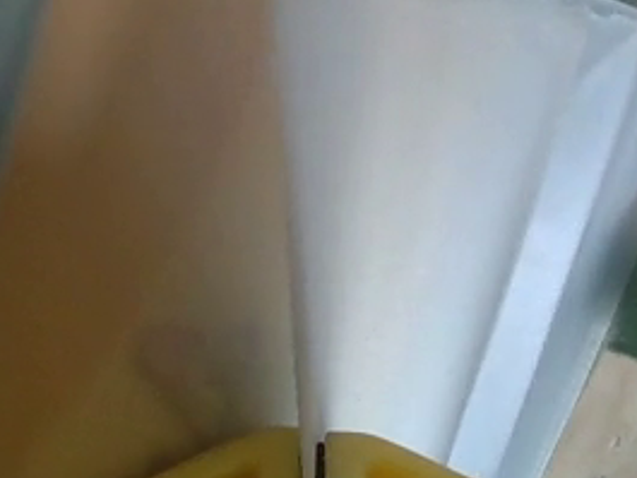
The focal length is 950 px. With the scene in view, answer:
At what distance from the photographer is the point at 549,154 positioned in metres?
0.138

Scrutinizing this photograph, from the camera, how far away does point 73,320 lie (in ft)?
0.255

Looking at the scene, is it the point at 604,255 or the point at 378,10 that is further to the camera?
the point at 604,255

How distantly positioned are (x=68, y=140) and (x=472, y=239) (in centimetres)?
6.9

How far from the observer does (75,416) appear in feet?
0.269

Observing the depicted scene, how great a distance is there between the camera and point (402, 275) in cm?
11.6

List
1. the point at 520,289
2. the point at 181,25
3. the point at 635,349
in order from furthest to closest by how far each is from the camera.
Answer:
the point at 635,349, the point at 520,289, the point at 181,25

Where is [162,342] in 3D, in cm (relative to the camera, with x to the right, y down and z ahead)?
(-1.4, 0.9, 8.7)

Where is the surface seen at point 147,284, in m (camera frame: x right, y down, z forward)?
(-0.015, 0.004, 0.083)

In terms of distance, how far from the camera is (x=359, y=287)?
0.360 feet

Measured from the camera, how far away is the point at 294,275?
0.325 ft

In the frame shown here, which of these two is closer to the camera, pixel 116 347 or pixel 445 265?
pixel 116 347

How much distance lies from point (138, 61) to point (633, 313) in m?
0.127

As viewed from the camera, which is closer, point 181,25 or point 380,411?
point 181,25

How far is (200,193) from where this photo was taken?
84mm

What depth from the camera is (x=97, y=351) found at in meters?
0.081

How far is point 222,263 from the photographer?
0.296 ft

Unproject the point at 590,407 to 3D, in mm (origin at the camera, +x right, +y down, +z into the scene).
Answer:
(58, 35, 207)

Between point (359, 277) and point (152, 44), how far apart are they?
4.4cm

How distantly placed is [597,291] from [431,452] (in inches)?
1.84

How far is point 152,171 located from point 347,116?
25 mm

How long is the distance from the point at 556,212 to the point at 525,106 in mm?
26

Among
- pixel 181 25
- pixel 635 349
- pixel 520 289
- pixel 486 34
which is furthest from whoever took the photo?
pixel 635 349
